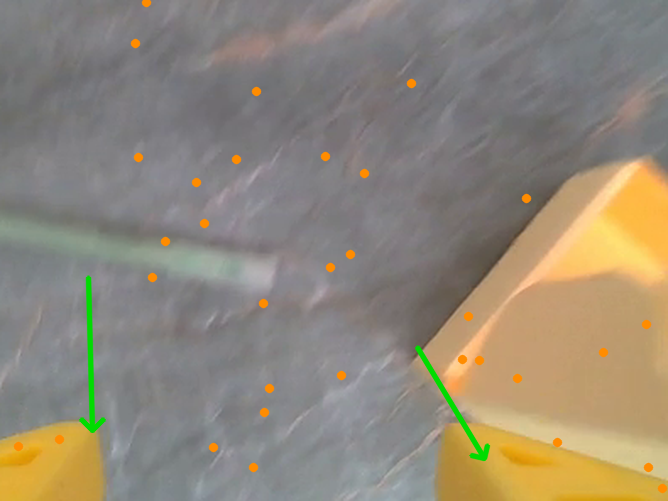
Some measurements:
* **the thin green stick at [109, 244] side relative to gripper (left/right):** Left
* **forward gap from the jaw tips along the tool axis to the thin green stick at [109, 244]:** 15cm
